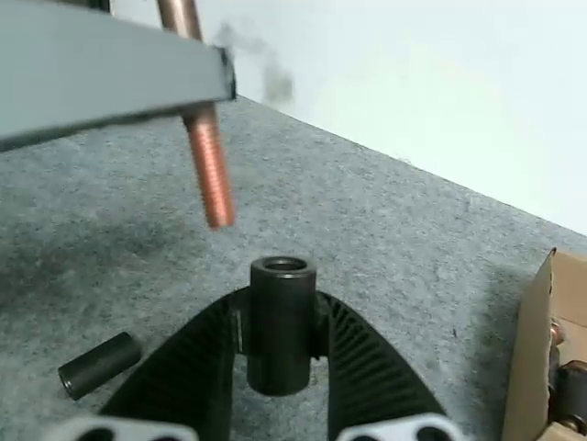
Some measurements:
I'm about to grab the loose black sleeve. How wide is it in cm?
1.7 centimetres
